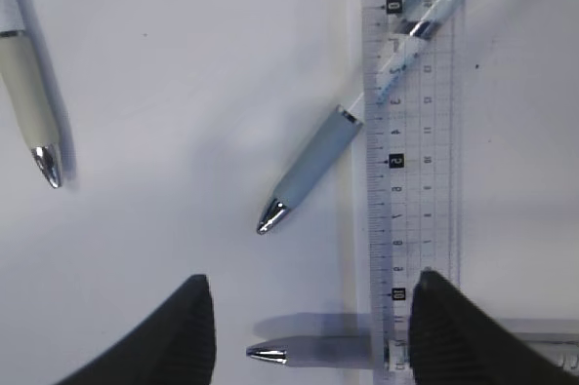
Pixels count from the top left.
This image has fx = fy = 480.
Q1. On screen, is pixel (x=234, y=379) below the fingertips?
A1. Yes.

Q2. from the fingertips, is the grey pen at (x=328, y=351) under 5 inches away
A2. Yes

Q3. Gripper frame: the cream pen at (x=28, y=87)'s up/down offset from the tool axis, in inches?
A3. Go 1.4 inches up.

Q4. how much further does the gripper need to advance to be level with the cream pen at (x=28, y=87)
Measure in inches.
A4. About 2.7 inches.

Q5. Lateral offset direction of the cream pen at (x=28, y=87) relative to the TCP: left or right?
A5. Left, I think.

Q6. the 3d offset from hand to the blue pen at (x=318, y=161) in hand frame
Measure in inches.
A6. Approximately 0.2 inches right, 0.4 inches up and 2.3 inches forward.

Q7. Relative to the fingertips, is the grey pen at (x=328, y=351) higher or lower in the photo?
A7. In the photo, the grey pen at (x=328, y=351) appears lower than the fingertips.

